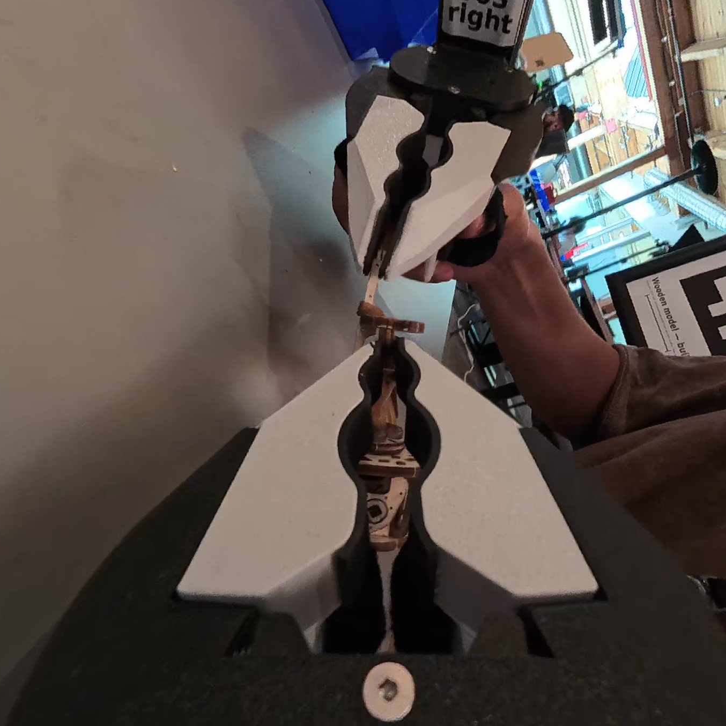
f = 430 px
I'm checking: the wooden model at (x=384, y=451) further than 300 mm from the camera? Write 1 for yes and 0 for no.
0
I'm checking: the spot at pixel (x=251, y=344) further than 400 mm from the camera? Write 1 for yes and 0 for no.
0
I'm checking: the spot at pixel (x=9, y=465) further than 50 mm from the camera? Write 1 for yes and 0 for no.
1
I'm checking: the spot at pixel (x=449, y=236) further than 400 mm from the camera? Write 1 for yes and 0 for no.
0
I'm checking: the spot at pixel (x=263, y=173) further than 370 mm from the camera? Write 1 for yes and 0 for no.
0
